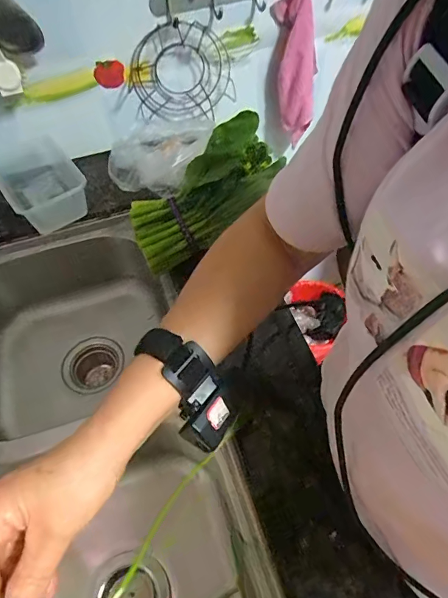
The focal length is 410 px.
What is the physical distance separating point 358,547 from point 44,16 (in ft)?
2.50

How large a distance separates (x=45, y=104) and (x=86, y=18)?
16.1 cm

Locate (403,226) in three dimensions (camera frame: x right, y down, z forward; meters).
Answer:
(0.084, -0.034, 0.192)

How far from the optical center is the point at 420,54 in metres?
0.20

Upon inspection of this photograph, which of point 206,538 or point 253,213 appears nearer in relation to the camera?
point 253,213

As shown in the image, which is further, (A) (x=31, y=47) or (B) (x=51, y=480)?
(A) (x=31, y=47)

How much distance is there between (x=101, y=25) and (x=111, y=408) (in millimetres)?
774

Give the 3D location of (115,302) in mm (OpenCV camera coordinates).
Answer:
(-208, 6, 786)

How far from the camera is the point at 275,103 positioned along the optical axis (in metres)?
0.90

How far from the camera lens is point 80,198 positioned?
0.66m

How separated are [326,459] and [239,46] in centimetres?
74.5

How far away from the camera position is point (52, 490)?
25.2cm

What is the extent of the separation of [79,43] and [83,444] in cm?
76.0

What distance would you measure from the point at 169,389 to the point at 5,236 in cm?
55.6

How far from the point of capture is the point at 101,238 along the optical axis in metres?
0.73

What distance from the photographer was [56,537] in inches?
9.65

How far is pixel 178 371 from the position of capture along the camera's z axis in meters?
0.30

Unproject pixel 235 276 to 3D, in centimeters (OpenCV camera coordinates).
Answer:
(1.0, -1.9, 35.6)

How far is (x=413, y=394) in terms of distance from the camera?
0.689ft

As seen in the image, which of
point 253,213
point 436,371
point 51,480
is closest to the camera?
point 436,371

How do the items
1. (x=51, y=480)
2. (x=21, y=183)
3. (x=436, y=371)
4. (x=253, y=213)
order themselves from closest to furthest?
(x=436, y=371) → (x=51, y=480) → (x=253, y=213) → (x=21, y=183)

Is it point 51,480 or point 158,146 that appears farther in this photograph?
point 158,146

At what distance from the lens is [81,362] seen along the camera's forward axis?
78.7cm
